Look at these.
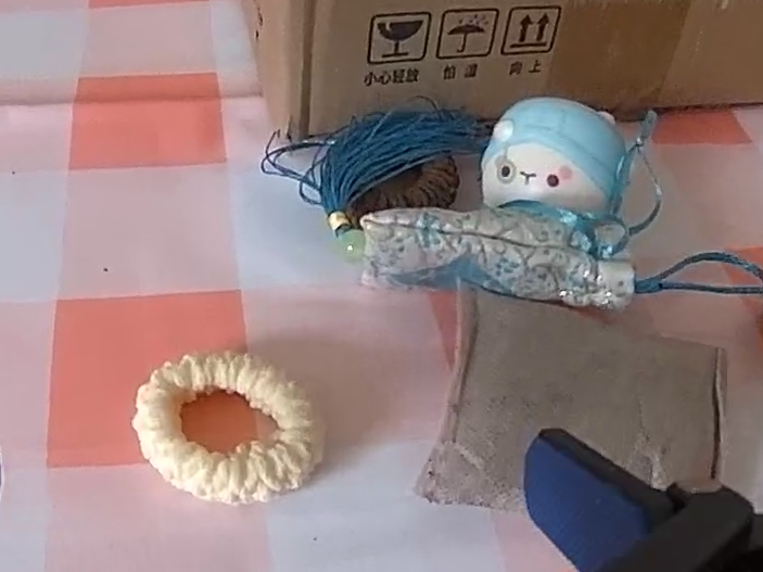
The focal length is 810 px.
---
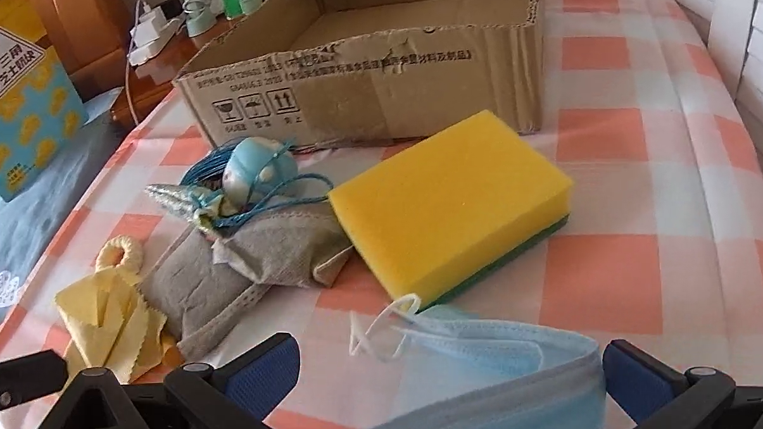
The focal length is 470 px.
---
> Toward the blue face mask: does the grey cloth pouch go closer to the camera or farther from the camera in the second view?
Closer.
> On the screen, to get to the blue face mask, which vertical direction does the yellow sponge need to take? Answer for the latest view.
Down.
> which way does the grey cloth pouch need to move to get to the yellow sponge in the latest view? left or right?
Right.
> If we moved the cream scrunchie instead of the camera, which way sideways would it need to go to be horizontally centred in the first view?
Right.
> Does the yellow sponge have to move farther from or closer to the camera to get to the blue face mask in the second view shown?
Closer.
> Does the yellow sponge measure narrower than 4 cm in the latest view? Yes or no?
No.
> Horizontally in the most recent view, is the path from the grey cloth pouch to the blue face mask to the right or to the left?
Right.
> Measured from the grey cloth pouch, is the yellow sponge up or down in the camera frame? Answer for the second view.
Up.
